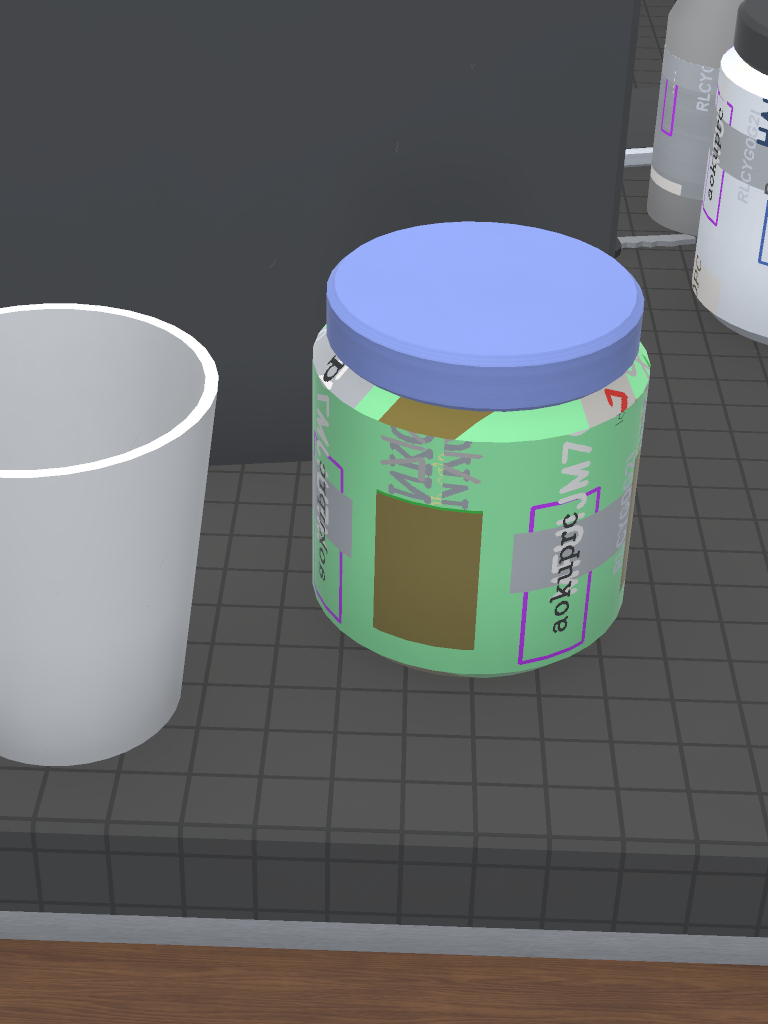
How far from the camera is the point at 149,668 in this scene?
1.362 ft

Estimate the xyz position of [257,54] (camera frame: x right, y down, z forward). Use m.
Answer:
(-0.034, -0.122, 0.469)

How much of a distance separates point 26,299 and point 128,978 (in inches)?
42.94

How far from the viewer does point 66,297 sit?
0.501 metres

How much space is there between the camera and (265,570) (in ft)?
1.614

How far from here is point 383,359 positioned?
410 mm

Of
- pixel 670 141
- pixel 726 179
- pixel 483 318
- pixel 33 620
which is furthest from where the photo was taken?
pixel 670 141

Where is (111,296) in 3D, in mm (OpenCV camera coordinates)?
(-78, -62, 502)

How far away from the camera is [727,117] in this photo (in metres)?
0.587

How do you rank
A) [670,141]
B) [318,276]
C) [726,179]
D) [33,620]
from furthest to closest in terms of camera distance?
1. [670,141]
2. [726,179]
3. [318,276]
4. [33,620]

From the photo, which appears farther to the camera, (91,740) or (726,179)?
(726,179)

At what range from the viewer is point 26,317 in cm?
42.7

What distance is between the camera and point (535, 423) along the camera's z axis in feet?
1.345

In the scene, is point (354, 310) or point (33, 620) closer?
point (33, 620)

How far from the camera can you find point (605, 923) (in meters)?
0.418

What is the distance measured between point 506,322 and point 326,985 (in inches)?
45.63

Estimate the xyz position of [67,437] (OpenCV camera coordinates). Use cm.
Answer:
(-8.0, -1.9, 44.2)

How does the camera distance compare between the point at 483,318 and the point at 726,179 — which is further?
the point at 726,179

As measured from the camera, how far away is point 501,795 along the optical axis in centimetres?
41.7

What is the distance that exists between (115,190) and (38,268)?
0.032m

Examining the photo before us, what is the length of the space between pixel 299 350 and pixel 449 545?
11.7cm

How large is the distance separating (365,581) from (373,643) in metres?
0.018

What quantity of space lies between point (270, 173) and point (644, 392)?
128 mm
